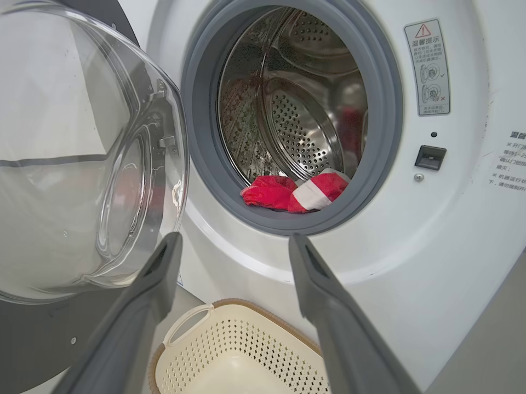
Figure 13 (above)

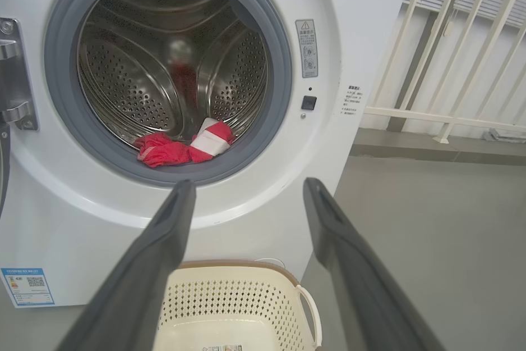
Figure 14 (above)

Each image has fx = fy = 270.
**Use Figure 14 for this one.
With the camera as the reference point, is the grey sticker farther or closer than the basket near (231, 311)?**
closer

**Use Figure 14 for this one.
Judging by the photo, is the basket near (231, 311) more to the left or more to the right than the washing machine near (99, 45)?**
right

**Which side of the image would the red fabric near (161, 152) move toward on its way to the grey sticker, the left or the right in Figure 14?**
right

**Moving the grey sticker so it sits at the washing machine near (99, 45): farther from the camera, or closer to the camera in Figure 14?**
farther

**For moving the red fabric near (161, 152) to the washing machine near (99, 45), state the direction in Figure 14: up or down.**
up

